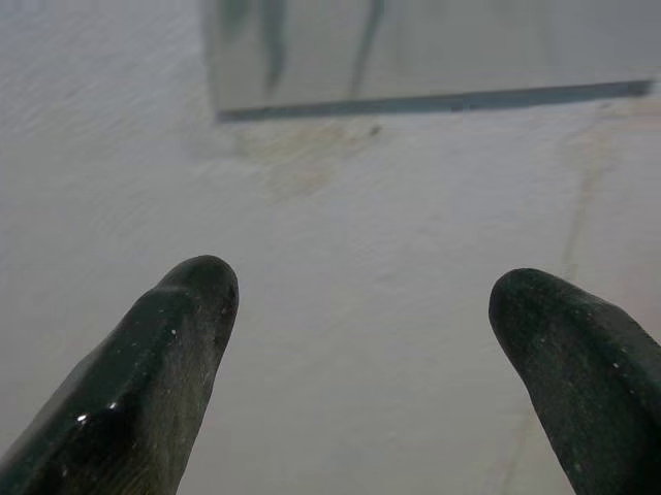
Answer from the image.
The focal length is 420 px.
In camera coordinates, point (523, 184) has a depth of 313 millimetres.
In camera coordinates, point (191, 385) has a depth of 77 millimetres.
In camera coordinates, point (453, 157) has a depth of 286 millimetres.
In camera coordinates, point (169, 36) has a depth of 211 millimetres.
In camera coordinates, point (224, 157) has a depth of 247 millimetres.
